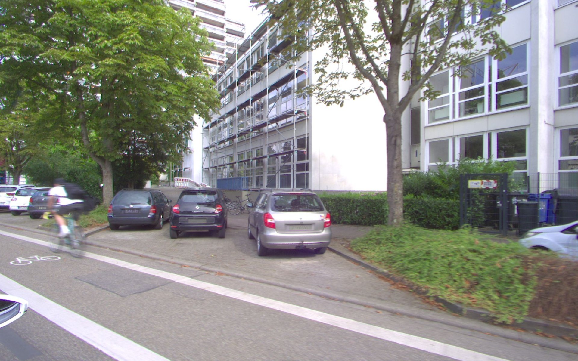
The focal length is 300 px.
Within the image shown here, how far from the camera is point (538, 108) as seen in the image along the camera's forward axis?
1287 cm

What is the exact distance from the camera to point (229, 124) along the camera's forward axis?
26525 mm

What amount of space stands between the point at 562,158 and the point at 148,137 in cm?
2233

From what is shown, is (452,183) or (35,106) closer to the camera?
(452,183)

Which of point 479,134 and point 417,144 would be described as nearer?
point 479,134

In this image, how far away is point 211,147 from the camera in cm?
3042

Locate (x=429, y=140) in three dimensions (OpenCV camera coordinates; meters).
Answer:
(8.24, -2.60, 17.39)

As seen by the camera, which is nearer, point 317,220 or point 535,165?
point 317,220

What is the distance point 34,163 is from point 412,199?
32.8m

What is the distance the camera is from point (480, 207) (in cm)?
1092

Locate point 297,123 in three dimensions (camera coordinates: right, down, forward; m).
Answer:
(0.45, -3.40, 16.73)

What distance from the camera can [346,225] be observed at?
11.8 m

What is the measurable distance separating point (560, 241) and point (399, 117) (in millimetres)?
3687

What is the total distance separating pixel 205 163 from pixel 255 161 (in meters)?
11.2

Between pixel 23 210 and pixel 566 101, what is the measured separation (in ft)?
92.2

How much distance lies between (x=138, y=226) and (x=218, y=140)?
15613mm

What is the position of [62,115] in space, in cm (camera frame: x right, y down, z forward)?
(-1200, -358, 1566)

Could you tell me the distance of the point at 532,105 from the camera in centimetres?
1307

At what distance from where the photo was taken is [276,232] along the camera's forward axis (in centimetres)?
612

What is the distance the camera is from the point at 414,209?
34.3 feet

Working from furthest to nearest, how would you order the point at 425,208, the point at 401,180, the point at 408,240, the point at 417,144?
1. the point at 417,144
2. the point at 425,208
3. the point at 401,180
4. the point at 408,240

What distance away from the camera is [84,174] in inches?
961

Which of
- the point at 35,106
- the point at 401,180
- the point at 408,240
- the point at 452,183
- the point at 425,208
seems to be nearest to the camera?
the point at 408,240
